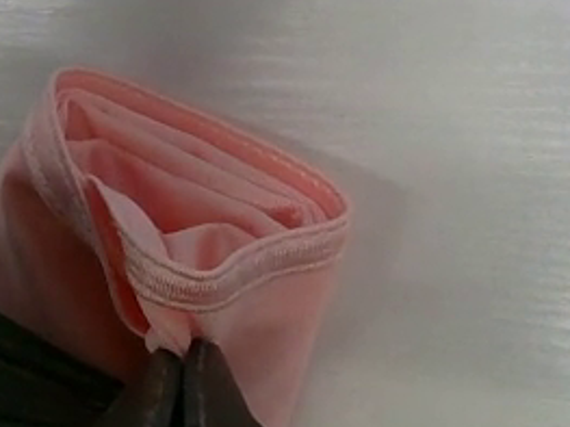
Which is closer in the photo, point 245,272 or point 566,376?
point 245,272

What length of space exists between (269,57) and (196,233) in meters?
0.041

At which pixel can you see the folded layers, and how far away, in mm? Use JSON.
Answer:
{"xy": [191, 228], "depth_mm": 156}

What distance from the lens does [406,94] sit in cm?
17.0

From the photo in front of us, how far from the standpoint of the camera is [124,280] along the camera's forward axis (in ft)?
0.504

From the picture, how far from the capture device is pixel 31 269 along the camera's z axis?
0.540ft

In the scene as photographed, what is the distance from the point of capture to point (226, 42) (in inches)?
6.82

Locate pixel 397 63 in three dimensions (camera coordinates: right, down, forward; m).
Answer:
(0.021, -0.029, 0.169)

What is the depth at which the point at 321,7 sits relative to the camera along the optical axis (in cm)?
16.9

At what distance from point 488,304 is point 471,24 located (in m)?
0.056

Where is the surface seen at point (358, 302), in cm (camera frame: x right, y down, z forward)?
(1.5, 1.9, 18.2)

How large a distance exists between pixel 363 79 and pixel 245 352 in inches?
2.28

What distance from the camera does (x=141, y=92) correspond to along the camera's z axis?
0.562 ft

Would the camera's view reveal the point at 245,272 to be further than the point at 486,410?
No

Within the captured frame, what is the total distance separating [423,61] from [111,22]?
0.063 m

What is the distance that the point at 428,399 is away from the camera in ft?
0.608

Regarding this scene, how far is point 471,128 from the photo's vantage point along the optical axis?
0.557 ft

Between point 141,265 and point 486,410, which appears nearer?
point 141,265
